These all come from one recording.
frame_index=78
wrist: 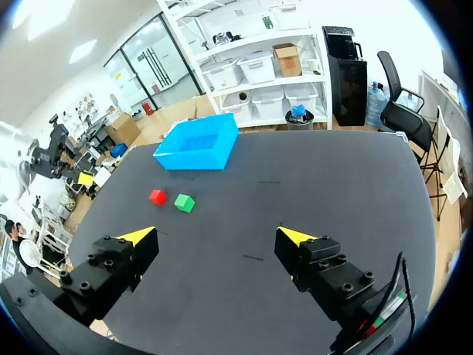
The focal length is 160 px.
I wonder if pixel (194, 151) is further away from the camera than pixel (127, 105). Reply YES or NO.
NO
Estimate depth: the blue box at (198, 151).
Roughly 38.2 centimeters from the viewpoint.
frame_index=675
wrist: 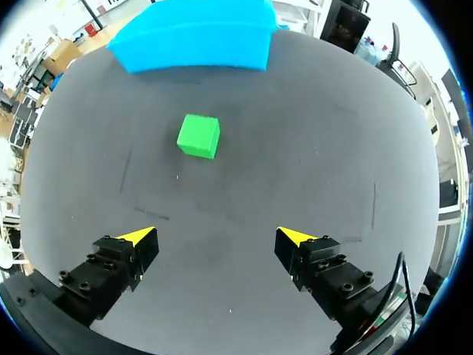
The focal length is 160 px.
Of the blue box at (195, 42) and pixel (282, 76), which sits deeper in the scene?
That's pixel (282, 76).
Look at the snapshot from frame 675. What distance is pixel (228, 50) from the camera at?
Roughly 15.0 centimeters.
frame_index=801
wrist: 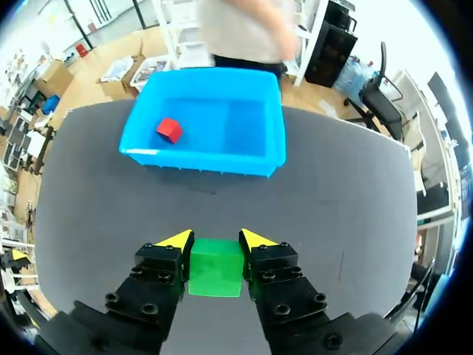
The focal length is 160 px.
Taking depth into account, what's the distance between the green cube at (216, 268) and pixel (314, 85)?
roughly 168.9 centimeters
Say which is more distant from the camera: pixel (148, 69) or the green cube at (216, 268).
Pixel (148, 69), I'd say.
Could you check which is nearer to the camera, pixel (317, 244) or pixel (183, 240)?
Pretty sure it's pixel (183, 240).
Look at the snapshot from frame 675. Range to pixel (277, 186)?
It's roughly 14.7 centimeters from the lens.
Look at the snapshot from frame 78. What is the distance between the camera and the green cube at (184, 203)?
The camera is 34.4 centimeters from the green cube at (184, 203).
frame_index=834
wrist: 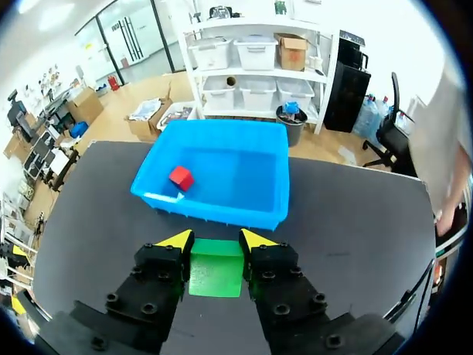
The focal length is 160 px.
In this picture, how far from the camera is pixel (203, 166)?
It's roughly 30.9 centimeters from the lens.
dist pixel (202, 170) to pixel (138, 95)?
The distance is about 275.0 centimeters.
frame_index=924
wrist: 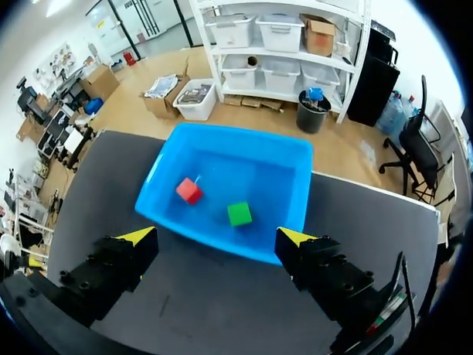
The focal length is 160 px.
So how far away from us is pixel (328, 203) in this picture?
Depth: 24.5 centimeters.
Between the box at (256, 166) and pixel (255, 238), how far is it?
They're about 12.2 centimeters apart.
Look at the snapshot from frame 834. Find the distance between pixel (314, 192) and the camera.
Close to 26.6 centimeters.
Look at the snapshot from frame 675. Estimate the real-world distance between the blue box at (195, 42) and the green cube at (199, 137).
About 12.7 centimeters, straight-line.
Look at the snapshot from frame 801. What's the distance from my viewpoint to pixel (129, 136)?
It's roughly 20.1 centimeters from the lens.
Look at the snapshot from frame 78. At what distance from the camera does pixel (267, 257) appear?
24.4 centimeters from the camera.
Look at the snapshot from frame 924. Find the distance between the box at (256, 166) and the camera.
I'd estimate 28.4 centimeters.
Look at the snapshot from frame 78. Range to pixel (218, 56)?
Estimated at 146.6 centimeters.
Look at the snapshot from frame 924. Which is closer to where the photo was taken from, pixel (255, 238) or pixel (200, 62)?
Pixel (255, 238) sits closer.
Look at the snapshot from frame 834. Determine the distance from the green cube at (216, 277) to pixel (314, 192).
Best guess: 23.5 centimeters.
